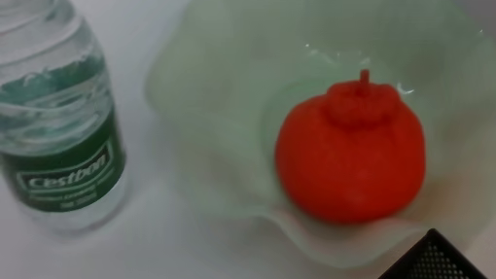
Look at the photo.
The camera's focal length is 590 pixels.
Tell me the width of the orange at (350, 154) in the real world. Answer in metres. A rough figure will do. 0.09 metres
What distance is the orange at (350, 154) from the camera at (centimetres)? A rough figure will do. 31 centimetres
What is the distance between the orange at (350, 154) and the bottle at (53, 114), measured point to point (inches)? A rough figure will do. 6 inches
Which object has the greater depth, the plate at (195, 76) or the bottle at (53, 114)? The plate
